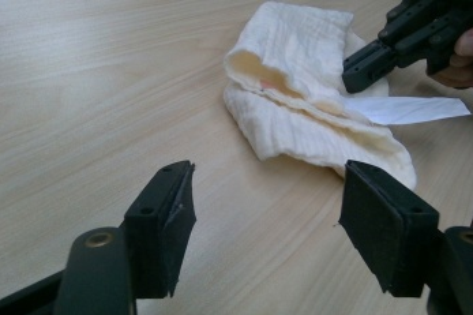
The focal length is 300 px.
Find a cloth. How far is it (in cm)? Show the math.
Position in the image: (293, 107)
Endpoints: (227, 73), (414, 106)
Span in the image = sqrt((414 - 227)**2 + (106 - 73)**2) = 190 px
Physical span ~ 14.8 cm
Depth = focal length * physical span / span in the image = 300 * 14.8 / 190 = 23.4 cm
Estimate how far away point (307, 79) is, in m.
0.236
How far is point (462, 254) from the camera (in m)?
0.060
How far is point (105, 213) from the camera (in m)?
0.152
